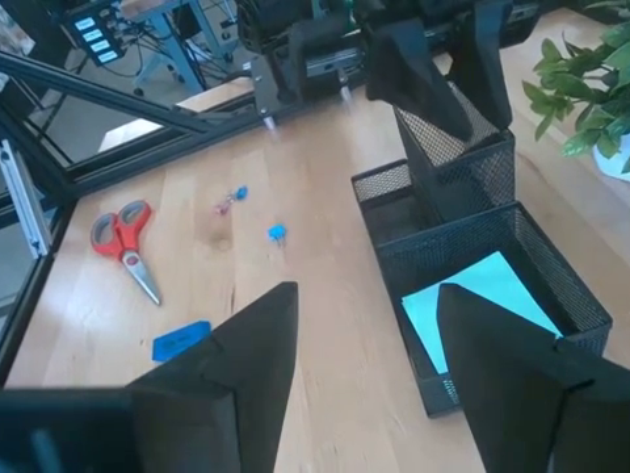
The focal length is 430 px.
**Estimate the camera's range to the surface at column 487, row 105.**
25.9 cm.

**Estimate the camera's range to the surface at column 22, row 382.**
39.4 cm.

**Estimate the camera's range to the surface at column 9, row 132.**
54.0 cm.

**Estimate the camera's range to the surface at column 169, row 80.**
303.6 cm.

